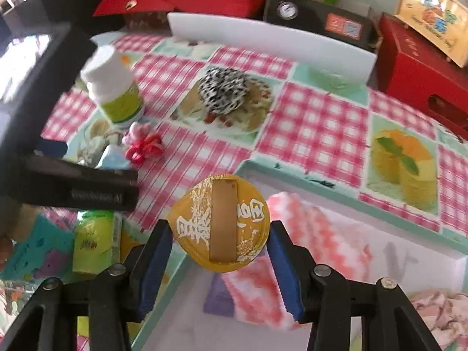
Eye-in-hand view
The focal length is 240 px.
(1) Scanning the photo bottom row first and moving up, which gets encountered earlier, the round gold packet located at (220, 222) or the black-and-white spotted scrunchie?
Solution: The round gold packet
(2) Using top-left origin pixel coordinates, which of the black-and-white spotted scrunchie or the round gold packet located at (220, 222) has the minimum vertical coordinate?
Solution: The black-and-white spotted scrunchie
